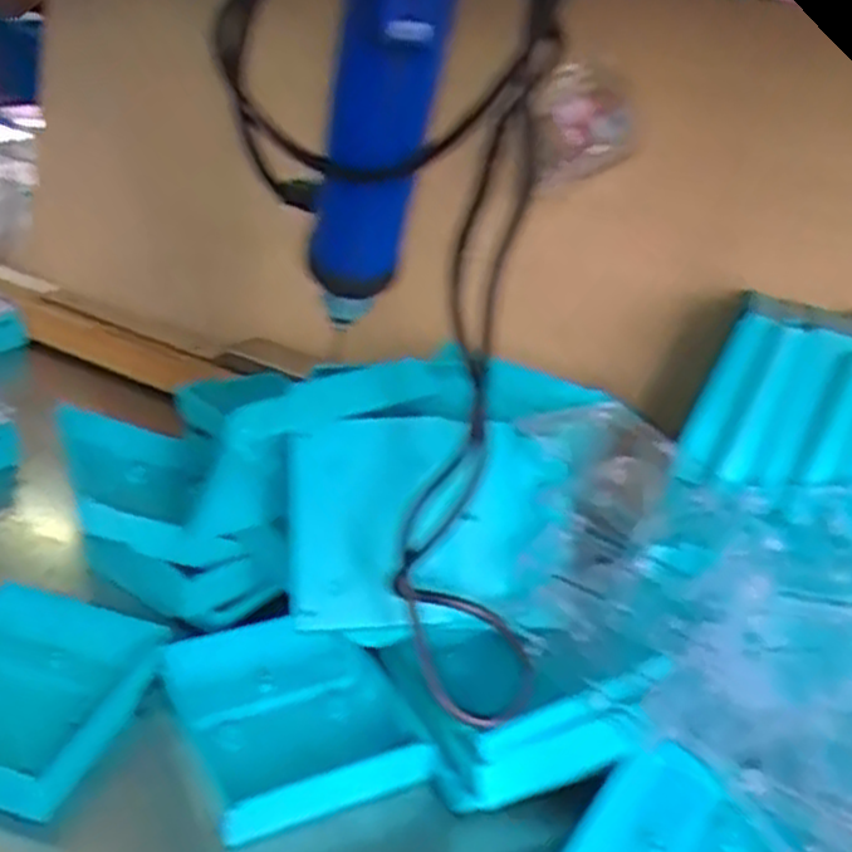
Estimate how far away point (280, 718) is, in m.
0.481
